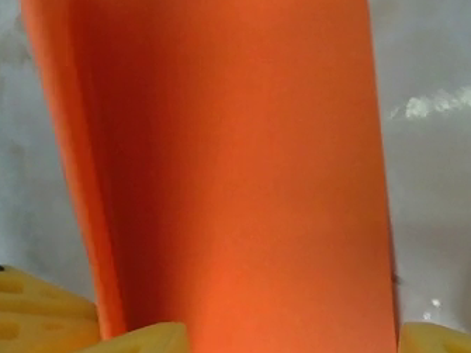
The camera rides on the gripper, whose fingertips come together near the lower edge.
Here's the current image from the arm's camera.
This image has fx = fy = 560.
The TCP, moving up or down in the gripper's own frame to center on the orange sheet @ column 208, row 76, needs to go 2.9cm up.
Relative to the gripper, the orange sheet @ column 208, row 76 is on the left.
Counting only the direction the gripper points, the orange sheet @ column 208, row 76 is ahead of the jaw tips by 5.4cm.
